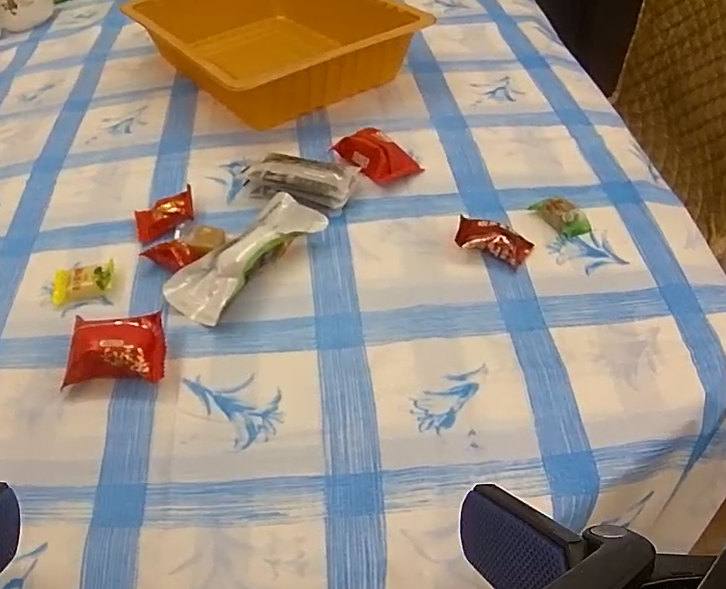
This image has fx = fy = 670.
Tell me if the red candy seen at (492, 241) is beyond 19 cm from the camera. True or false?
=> True.
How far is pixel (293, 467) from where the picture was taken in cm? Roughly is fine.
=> 35 cm.
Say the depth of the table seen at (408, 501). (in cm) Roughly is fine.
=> 33 cm.
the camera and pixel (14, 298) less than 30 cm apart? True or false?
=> False.
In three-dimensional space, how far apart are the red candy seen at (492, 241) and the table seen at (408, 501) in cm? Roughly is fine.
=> 19 cm.
